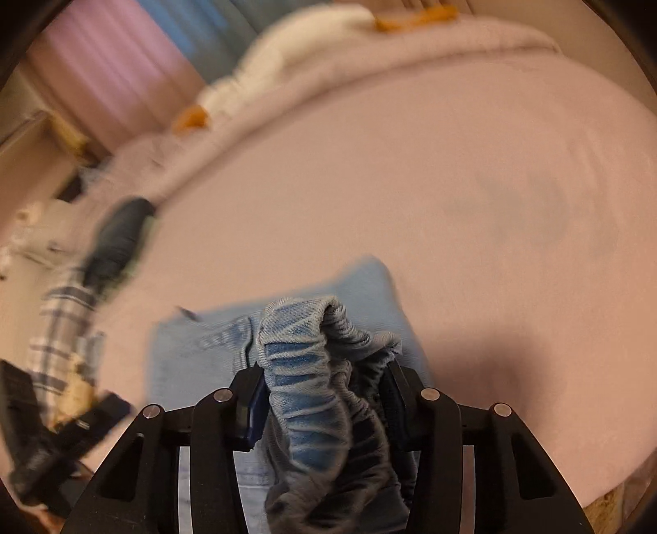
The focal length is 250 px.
camera to the pants seen at (197, 349) distance pls
Answer in centimetres. Format: JSON
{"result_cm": 17.9}
camera to point (371, 226) distance pls
Answer in centimetres. Format: JSON
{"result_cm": 18.3}
camera to point (409, 443) distance pls
Answer in centimetres. Format: JSON
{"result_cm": 6.3}
